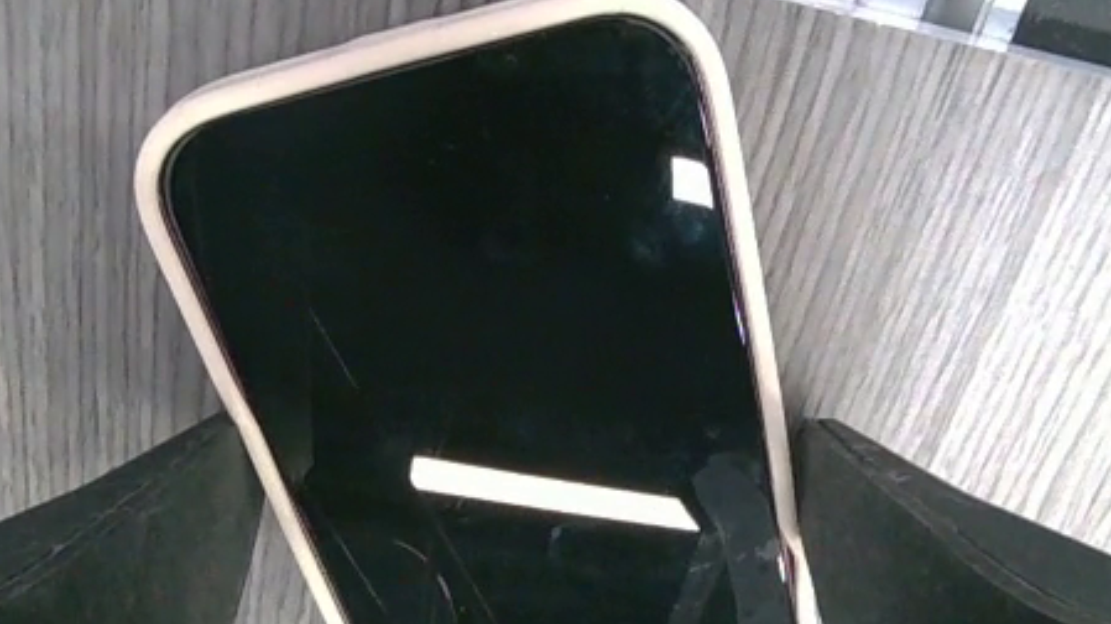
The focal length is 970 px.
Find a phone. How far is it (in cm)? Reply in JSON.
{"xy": [456, 241], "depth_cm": 12.6}
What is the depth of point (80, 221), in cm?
13.6
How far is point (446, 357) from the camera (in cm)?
13.4
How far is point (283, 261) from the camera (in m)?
0.127
